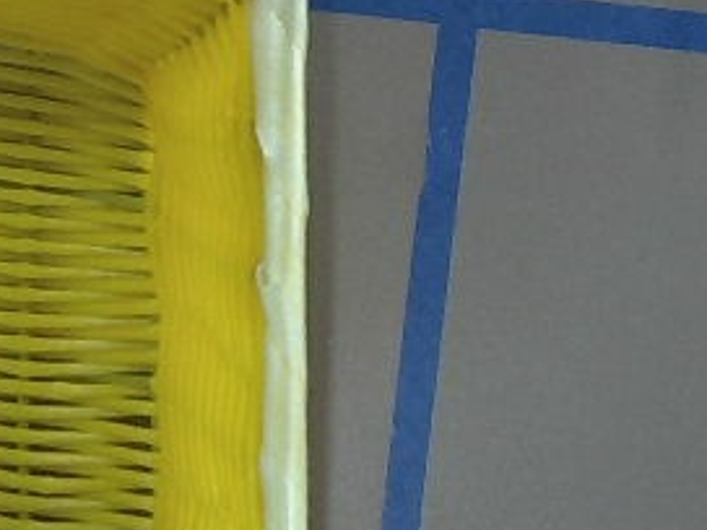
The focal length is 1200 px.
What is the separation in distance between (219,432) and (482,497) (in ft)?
0.290

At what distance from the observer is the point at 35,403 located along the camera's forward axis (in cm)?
29.9

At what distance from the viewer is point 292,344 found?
0.765 ft

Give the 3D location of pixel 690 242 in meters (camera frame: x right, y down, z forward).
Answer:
(0.087, -0.006, 0.306)

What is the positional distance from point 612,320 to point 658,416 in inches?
1.12

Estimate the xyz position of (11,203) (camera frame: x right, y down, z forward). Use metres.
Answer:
(-0.081, -0.015, 0.291)

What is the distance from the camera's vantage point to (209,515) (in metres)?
0.267

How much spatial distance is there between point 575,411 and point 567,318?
2.5 centimetres

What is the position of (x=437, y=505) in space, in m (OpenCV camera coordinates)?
(0.022, 0.062, 0.315)

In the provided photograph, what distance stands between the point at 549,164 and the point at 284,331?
0.101m

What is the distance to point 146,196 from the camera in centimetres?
28.6

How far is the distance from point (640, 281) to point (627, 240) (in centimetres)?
1.1

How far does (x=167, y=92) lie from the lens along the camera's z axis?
26.4cm

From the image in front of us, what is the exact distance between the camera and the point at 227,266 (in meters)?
0.247

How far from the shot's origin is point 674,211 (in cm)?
30.4

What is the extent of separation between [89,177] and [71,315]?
0.034m

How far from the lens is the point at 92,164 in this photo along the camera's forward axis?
0.941ft

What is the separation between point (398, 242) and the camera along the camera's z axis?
0.998 feet
